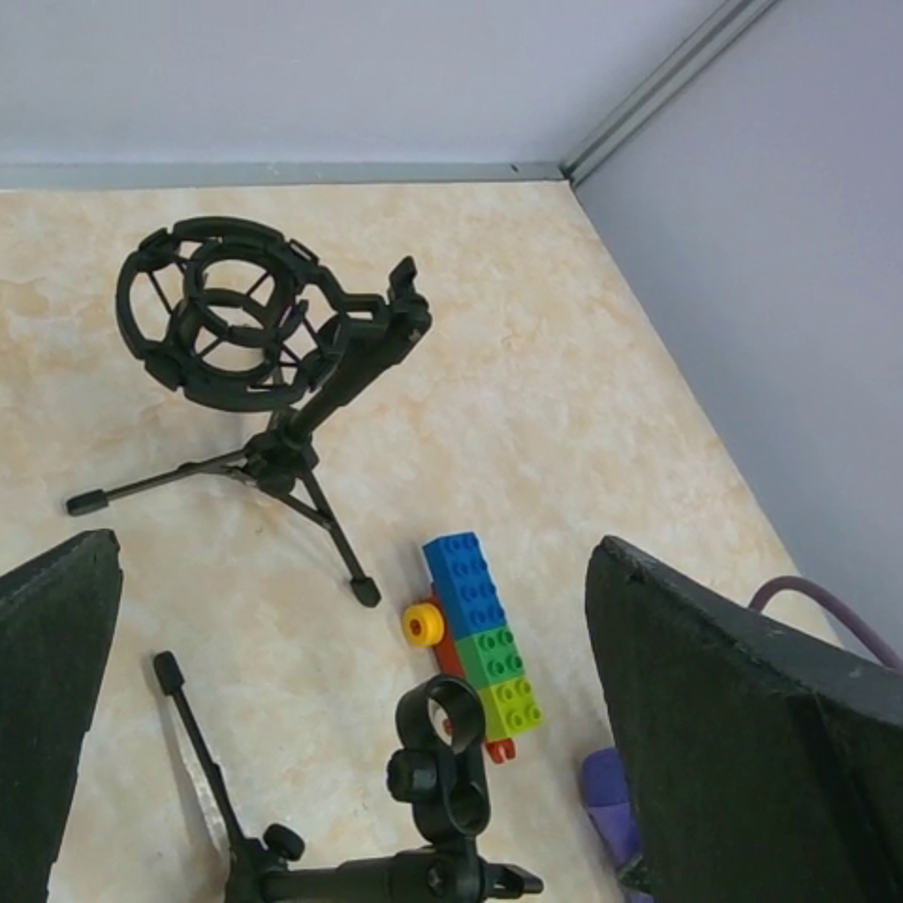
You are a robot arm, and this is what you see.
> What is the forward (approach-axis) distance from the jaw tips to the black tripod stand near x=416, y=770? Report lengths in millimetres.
15 mm
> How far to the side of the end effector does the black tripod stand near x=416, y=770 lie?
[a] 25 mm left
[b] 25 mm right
b
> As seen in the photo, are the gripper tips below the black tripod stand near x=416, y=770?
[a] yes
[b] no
b
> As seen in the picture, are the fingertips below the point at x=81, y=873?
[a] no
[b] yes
a
